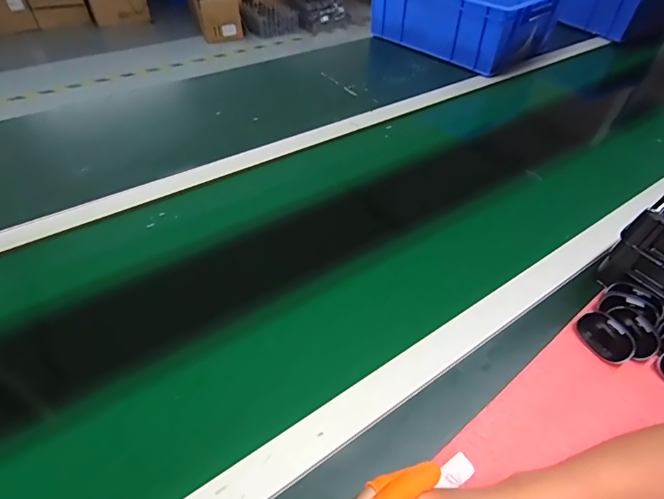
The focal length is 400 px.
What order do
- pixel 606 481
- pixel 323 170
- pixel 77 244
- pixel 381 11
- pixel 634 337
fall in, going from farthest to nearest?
pixel 381 11, pixel 323 170, pixel 77 244, pixel 634 337, pixel 606 481

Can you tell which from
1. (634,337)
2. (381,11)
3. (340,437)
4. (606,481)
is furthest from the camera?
(381,11)

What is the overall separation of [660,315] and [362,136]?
529 millimetres

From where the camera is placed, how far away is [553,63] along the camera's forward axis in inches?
46.95

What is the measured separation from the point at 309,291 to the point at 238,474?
0.35 m

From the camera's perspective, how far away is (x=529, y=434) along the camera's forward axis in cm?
37.9

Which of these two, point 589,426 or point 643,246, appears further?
point 643,246

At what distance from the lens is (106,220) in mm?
559

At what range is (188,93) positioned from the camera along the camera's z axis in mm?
771

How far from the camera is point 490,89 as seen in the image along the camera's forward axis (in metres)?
1.04

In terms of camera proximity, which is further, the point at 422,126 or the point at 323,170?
the point at 422,126

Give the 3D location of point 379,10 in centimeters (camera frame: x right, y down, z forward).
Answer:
(12.7, -64.0, 108.4)

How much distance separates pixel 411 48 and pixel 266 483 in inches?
41.40

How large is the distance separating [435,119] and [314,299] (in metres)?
0.57

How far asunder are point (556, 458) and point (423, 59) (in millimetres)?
907

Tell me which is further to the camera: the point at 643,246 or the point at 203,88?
the point at 203,88

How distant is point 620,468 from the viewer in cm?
30.4

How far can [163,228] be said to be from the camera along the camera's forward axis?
22.82 inches

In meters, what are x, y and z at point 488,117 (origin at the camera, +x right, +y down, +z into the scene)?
(0.431, -0.362, 1.112)

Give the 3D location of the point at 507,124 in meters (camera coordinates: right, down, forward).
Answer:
(0.515, -0.368, 1.189)

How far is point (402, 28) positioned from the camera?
1055mm

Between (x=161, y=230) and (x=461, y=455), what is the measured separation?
470 mm

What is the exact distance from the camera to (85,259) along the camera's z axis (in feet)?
1.76
